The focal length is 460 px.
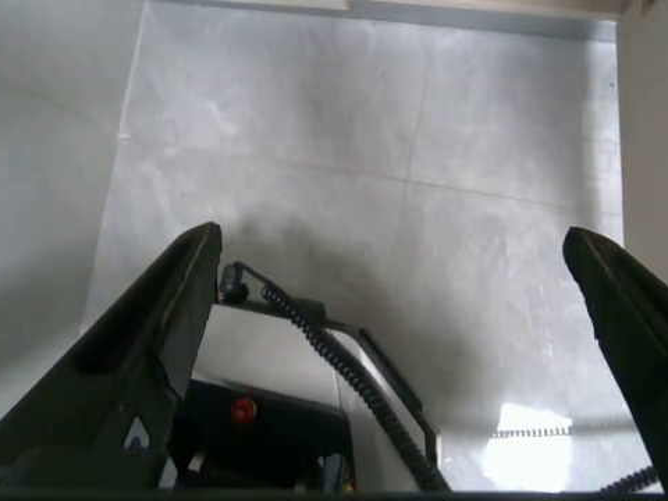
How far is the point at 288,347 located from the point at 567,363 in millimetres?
466

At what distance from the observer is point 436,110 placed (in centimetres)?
75.9

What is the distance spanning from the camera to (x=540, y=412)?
716mm

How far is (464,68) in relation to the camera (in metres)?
0.748

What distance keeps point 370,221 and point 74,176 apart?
1.684 feet

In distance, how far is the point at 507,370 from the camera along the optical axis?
731 millimetres

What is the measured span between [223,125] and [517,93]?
519 millimetres

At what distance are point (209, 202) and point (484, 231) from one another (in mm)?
496

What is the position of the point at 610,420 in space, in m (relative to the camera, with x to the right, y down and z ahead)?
(0.439, 0.271, 0.690)

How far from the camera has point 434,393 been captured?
756 millimetres

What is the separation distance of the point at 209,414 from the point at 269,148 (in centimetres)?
46.6

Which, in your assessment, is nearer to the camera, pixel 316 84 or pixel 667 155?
pixel 667 155

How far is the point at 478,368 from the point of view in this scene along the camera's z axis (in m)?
0.740

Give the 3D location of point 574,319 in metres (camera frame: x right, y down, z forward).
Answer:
(0.385, 0.111, 0.703)

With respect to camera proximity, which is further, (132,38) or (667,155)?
(132,38)

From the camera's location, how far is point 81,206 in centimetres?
82.8

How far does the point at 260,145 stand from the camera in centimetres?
83.0

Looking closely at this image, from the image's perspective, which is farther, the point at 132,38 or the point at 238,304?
the point at 132,38

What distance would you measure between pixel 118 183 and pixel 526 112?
75.1 centimetres

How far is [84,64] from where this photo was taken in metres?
0.764

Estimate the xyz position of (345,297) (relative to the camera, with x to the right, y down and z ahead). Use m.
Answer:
(0.021, 0.081, 0.790)
